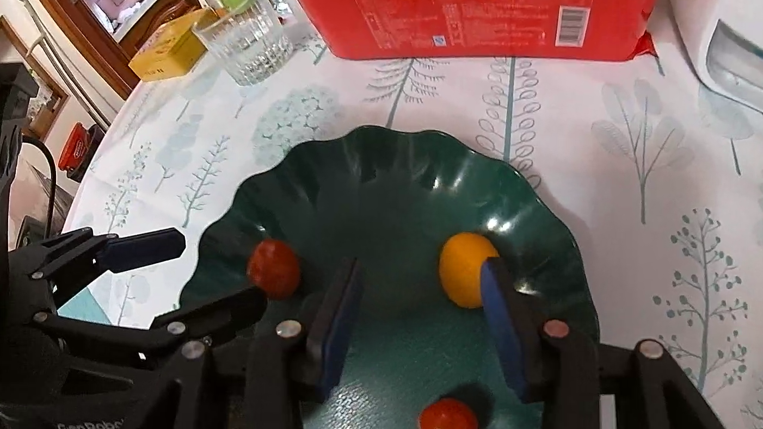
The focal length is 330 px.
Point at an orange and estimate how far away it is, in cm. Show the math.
Location: (463, 254)
Edge pixels: (453, 301), (476, 233)
Apparent size = √((476 - 453)² + (301 - 233)²) = 72 px
Physical size ≈ 3.4 cm
Distance = focal length × physical size / apparent size = 330 × 3.4 / 72 = 15.6 cm
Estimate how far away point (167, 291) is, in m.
0.21
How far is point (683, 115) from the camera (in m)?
0.19
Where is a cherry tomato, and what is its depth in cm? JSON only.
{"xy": [272, 264], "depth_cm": 16.8}
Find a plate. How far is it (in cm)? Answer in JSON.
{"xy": [375, 195], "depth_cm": 19.9}
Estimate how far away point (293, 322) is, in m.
0.08
